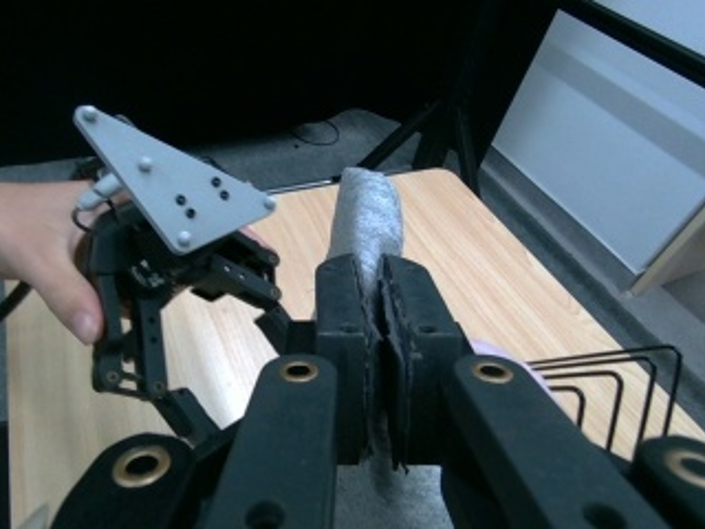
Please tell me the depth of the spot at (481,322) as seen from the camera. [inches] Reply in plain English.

Estimated at 21.2 inches.

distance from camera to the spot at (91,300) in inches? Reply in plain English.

That's 8.6 inches.

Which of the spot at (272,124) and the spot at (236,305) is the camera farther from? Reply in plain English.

The spot at (272,124) sits farther back.

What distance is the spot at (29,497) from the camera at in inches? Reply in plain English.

Somewhere near 13.2 inches.

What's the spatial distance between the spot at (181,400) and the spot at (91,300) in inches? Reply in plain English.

Just about 2.7 inches.

